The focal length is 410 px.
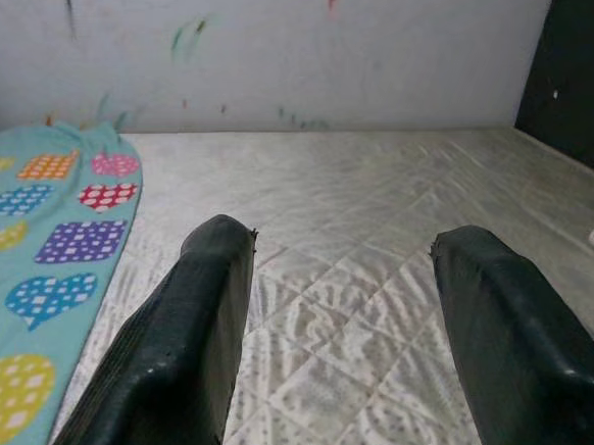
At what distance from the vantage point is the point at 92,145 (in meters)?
1.165

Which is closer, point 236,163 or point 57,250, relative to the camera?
point 57,250

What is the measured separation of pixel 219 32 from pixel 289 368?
1045 mm

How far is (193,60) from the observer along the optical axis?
126.7 cm

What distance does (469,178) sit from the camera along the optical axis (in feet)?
3.652

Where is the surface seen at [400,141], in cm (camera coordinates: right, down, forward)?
(33.4, -26.2, 133.3)

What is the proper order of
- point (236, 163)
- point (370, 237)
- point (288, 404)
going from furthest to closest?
point (236, 163) → point (370, 237) → point (288, 404)

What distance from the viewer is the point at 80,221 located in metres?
0.858

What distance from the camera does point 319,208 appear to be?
94.1 centimetres

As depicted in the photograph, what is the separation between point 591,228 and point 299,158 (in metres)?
0.732

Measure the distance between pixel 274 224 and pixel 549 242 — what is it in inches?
22.79

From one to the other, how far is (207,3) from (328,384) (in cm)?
111.0

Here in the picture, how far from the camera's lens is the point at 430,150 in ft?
4.171

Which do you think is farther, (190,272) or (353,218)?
(353,218)

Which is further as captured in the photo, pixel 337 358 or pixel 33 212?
pixel 33 212

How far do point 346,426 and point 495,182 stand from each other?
33.08 inches

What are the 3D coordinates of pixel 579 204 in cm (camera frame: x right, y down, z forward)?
(69.4, -4.4, 100.3)

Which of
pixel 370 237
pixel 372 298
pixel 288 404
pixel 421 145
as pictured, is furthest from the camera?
pixel 421 145

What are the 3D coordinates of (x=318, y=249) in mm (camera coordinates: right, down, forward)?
(42, 52, 801)

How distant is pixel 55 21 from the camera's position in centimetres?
117.6

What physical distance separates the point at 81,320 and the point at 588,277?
87.4cm

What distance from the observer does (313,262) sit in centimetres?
76.5

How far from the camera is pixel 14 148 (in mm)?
1126
